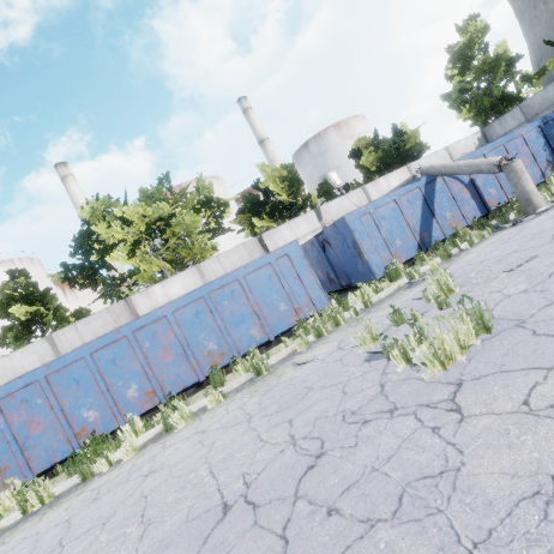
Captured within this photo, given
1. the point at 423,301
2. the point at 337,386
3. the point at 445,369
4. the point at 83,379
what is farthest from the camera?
the point at 83,379

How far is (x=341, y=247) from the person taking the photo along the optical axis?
12057 mm

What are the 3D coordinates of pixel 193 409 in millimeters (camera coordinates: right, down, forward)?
(-1622, 2605, 7872)

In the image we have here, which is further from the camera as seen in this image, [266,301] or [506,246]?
[266,301]

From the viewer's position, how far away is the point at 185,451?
5774 millimetres

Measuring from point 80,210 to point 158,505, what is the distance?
17.0 metres

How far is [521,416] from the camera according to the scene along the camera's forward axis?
8.37ft

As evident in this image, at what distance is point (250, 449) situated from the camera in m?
4.56

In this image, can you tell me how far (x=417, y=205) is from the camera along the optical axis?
11.6m

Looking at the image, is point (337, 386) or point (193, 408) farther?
point (193, 408)

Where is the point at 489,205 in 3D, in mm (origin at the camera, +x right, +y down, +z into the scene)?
(7074, -2382, 12191)

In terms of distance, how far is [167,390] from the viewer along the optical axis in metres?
9.55

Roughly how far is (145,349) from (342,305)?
514 cm

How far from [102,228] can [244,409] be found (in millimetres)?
15496

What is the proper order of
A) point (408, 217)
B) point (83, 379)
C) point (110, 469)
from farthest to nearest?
point (408, 217) > point (83, 379) > point (110, 469)

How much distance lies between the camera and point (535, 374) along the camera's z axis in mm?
2909

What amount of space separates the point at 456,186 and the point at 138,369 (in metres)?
10.8

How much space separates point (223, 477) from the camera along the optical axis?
4.19 metres

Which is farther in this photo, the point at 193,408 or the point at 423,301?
the point at 193,408

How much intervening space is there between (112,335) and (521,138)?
570 inches

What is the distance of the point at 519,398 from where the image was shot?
2.74 m

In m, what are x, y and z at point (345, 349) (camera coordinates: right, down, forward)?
(1.18, 1.20, 6.46)

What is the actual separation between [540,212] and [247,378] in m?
7.89
